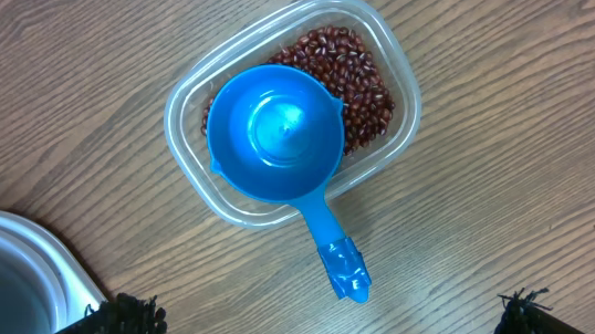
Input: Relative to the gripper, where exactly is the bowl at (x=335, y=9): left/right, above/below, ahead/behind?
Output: 0.1 inches to the right, 3.1 inches up and 6.8 inches forward, relative to the hand.
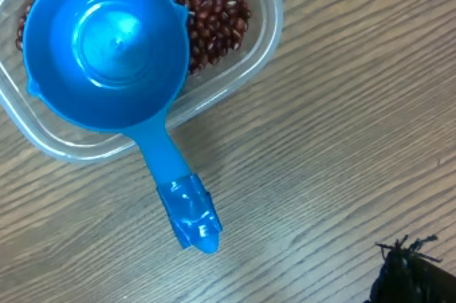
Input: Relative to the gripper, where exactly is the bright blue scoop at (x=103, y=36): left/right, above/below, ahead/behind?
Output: 1.7 inches to the left, 0.0 inches up and 7.5 inches forward, relative to the hand.
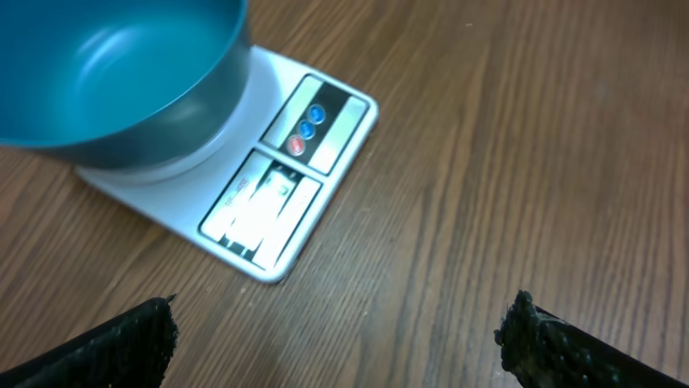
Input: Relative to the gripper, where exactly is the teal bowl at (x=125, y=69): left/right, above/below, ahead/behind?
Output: 6.3 inches to the left, 1.7 inches up and 7.8 inches forward, relative to the hand.
